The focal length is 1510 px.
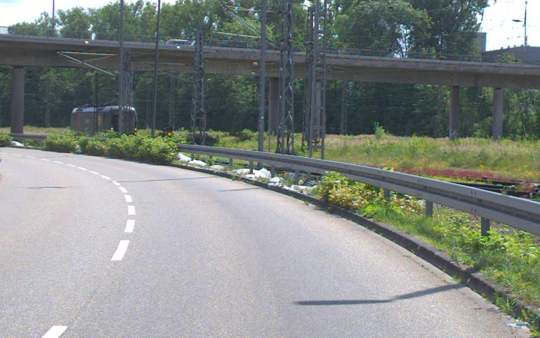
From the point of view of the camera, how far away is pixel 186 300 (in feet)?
44.3

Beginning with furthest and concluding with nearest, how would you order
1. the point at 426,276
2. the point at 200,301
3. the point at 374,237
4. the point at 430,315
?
the point at 374,237, the point at 426,276, the point at 200,301, the point at 430,315

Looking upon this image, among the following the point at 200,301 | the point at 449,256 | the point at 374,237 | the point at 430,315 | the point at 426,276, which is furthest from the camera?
the point at 374,237

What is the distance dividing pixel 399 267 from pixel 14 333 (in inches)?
233

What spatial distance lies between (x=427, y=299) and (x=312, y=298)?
1.03 m

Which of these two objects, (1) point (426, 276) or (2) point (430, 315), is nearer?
(2) point (430, 315)

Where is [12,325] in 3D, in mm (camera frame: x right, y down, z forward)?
(-2006, 1208, 11883)

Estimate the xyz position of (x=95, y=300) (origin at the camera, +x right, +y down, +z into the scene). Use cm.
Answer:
(-155, 117, 1358)

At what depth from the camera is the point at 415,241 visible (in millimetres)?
19463

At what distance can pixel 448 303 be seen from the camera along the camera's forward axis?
13.1 meters

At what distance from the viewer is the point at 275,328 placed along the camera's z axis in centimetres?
1152

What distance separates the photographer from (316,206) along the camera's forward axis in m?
28.1

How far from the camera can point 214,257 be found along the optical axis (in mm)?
17630

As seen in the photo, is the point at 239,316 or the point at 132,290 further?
the point at 132,290

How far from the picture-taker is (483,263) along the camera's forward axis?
15.5 m

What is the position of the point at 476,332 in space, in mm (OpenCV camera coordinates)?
(1545, 1213, 11311)

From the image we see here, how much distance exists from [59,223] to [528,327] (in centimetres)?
1296

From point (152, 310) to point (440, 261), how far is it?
17.2 ft

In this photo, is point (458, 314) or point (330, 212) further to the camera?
point (330, 212)

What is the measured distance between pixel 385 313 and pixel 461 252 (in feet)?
14.2

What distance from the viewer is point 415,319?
1214 centimetres

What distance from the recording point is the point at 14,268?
53.6 ft

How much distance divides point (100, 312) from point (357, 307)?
219 cm
